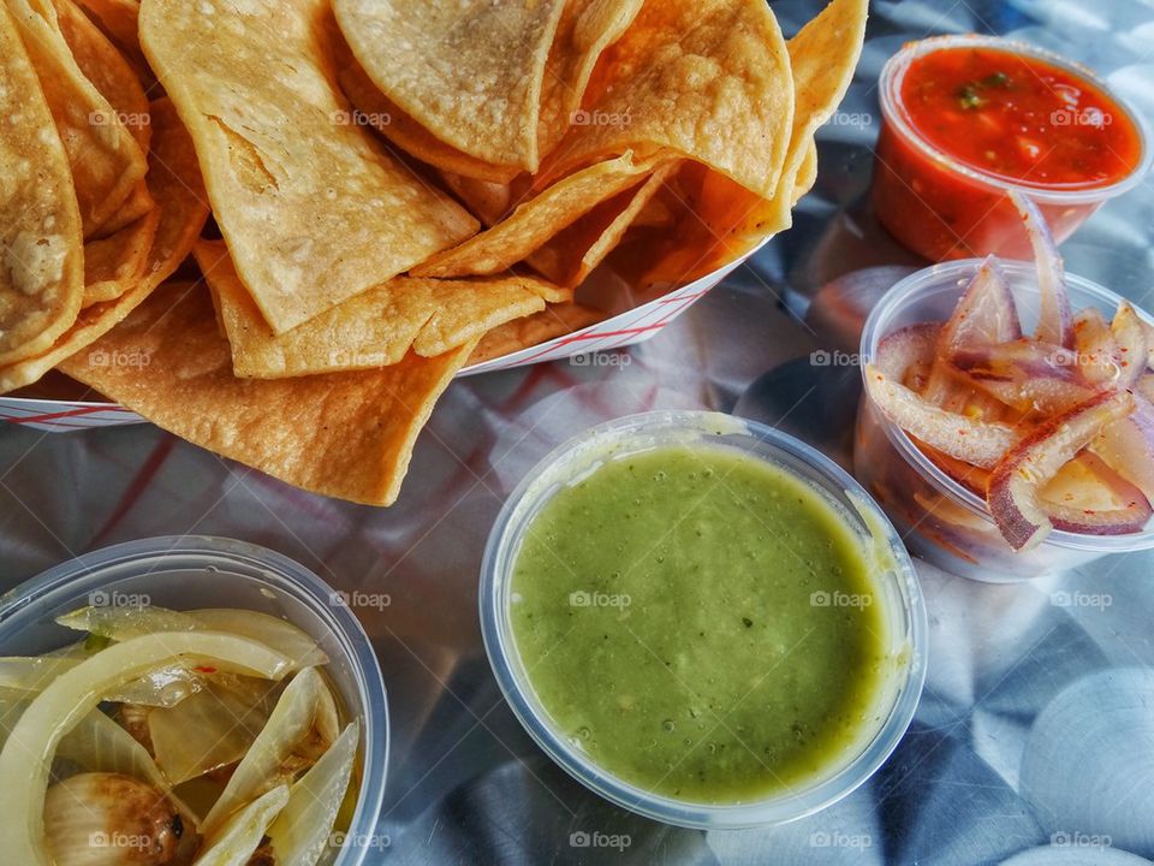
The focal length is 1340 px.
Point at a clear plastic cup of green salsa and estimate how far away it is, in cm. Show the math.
Position in the image: (703, 621)
Edges: (501, 512), (905, 729)
Size in the image = sqrt((905 - 501)**2 + (729 - 512)**2) = 459 px
Real size ~ 7.6 cm
Distance = focal length * real size / size in the image = 1340 * 7.6 / 459 = 22.2 cm
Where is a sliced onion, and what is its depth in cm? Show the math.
Position in the image: (198, 622)
Edges: (59, 617), (326, 656)
Size in the image = sqrt((326 - 59)**2 + (656 - 617)**2) = 270 px
Real size ~ 4.3 cm
Distance = focal length * real size / size in the image = 1340 * 4.3 / 270 = 21.3 cm
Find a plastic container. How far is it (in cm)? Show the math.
Position in the image: (783, 458)
Edges: (509, 502), (909, 722)
Size in the image = sqrt((909 - 509)**2 + (722 - 502)**2) = 457 px
Real size ~ 7.7 cm
Distance = focal length * real size / size in the image = 1340 * 7.7 / 457 = 22.6 cm
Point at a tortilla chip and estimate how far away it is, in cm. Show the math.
Position in the image: (266, 410)
Edges: (71, 360), (414, 439)
Size in the image = sqrt((414 - 71)**2 + (439 - 360)**2) = 352 px
Real size ~ 5.8 cm
Distance = focal length * real size / size in the image = 1340 * 5.8 / 352 = 22.1 cm
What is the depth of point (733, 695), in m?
0.22
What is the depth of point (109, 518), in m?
0.25
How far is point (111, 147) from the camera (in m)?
0.22
